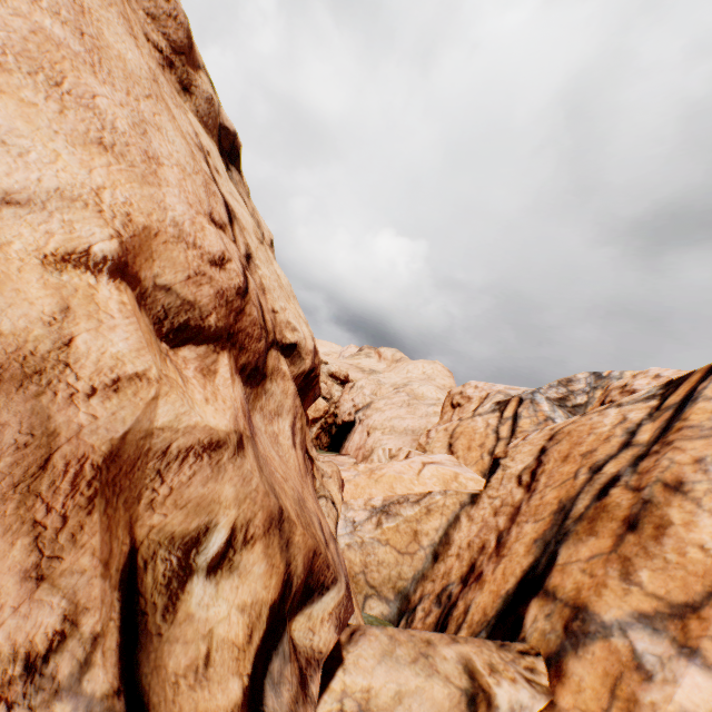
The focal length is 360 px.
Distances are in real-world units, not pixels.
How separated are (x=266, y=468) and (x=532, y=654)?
20.7ft

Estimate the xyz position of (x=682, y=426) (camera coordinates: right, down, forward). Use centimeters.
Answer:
(755, 163, 823)

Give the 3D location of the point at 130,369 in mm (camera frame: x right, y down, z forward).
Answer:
(-1805, 111, 2852)

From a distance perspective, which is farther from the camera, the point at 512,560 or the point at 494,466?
the point at 494,466

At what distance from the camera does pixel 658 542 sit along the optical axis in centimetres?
645

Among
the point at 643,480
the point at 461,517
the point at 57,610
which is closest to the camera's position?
the point at 57,610

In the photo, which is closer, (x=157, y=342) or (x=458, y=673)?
(x=157, y=342)

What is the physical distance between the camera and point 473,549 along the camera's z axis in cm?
1248

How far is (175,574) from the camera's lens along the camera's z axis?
2.97 metres

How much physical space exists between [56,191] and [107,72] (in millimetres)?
2036

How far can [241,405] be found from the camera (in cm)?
448

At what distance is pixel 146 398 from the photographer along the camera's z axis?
289 centimetres

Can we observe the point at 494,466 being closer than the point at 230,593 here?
No

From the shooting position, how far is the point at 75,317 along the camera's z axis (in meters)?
2.58

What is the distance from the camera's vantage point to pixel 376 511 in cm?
1631

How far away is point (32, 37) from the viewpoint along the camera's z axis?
9.86 ft

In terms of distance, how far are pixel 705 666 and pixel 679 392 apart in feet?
25.3

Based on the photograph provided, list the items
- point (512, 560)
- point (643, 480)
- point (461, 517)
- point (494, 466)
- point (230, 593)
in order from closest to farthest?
point (230, 593) < point (643, 480) < point (512, 560) < point (461, 517) < point (494, 466)

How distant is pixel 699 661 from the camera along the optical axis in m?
4.62

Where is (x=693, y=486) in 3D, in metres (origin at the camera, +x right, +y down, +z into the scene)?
(6.46, 2.50, 6.82)

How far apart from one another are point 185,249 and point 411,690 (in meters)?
7.68

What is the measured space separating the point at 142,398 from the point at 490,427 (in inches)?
953

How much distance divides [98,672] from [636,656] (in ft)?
23.2
